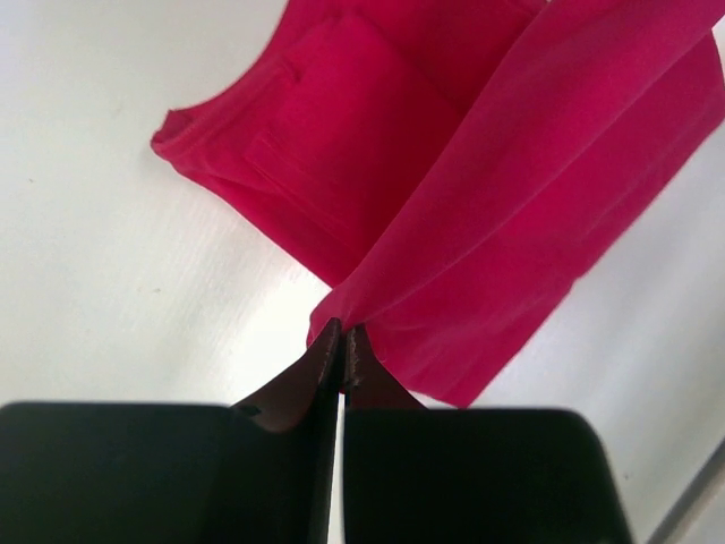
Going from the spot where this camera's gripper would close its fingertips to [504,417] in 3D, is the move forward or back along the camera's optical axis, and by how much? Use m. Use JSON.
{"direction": "back", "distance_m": 0.116}

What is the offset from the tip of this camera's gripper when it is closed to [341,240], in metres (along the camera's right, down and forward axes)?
(-0.007, -0.039, 0.134)

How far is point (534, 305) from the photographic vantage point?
0.965 feet

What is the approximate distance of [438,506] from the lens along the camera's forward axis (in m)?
0.03

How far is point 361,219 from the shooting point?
0.28 m

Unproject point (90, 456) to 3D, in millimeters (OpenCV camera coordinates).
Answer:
(-20, 13, 32)

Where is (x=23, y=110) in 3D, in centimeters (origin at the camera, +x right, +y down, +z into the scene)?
(-21.9, -10.7, 28.4)

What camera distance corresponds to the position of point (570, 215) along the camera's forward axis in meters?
0.27

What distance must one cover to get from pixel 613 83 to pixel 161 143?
0.25 meters

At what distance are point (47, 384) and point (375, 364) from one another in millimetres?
322

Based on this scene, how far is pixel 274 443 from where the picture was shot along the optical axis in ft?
0.14

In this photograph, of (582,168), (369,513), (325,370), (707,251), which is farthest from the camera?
(707,251)

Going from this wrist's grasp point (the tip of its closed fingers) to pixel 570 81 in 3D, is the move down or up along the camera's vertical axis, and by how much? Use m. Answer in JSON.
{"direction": "up", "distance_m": 0.086}

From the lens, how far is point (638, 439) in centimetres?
32.4

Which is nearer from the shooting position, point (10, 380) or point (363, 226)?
point (363, 226)

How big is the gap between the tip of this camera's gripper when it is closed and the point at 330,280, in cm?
14.3

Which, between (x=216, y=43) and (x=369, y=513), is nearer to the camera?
(x=369, y=513)

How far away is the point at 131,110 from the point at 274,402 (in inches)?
10.85

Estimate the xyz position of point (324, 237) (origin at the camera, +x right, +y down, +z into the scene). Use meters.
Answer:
(-0.024, -0.025, 0.285)

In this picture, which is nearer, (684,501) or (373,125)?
(373,125)

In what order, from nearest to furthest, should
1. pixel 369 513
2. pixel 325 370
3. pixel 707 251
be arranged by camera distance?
pixel 369 513, pixel 325 370, pixel 707 251

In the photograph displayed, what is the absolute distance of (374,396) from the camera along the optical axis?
0.08 meters

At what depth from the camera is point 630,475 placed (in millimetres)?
329

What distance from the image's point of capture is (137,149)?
0.29 meters

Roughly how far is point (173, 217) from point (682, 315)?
355 mm

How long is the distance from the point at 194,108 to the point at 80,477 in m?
0.29

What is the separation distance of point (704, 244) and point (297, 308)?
10.99 inches
